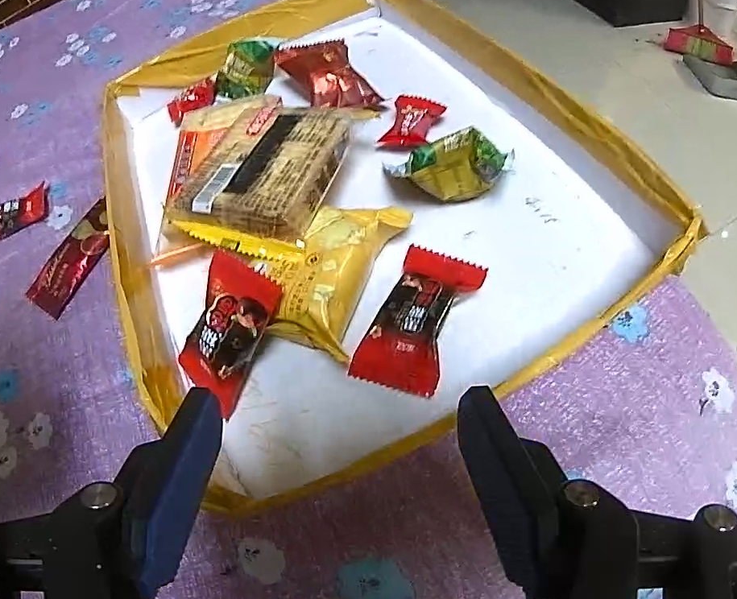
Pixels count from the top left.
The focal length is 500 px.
- Depth to pixel (690, 382), please.
- 0.18 m.
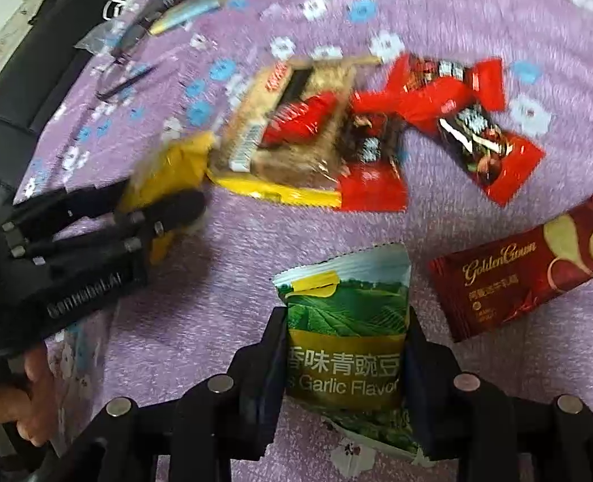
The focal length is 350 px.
- Depth to pixel (89, 214), please.
- 0.19 m.
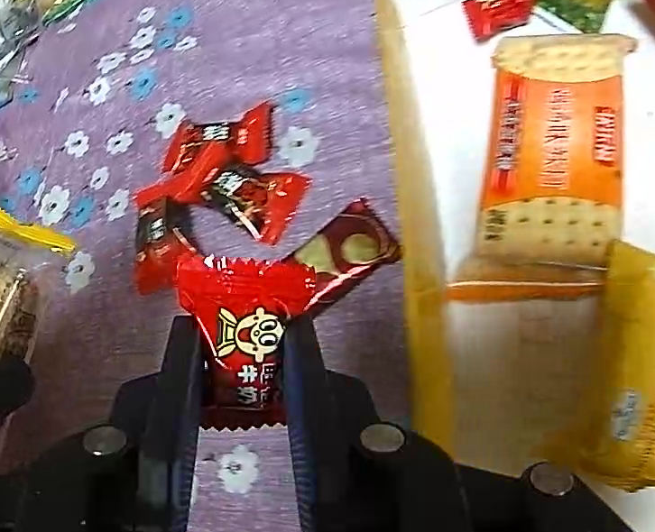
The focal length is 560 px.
- Depth to pixel (611, 69), please.
- 0.20 m.
